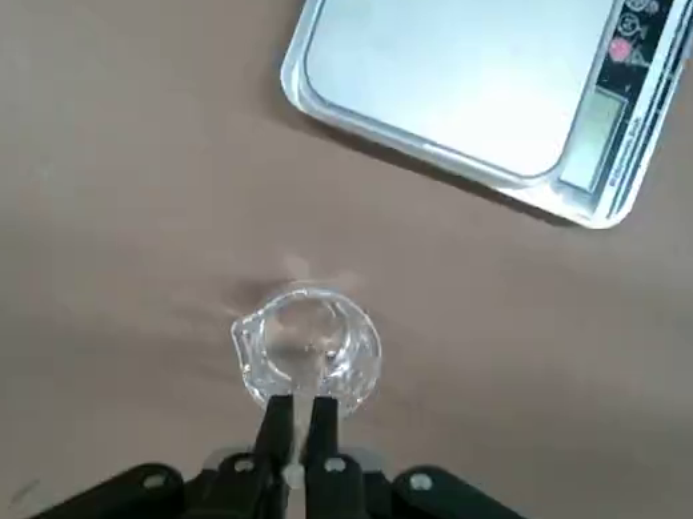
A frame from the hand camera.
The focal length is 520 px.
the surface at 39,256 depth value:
0.267 m
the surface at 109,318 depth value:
0.273 m
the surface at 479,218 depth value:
0.296 m
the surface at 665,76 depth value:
0.286 m
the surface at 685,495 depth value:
0.323 m
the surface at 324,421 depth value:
0.131 m
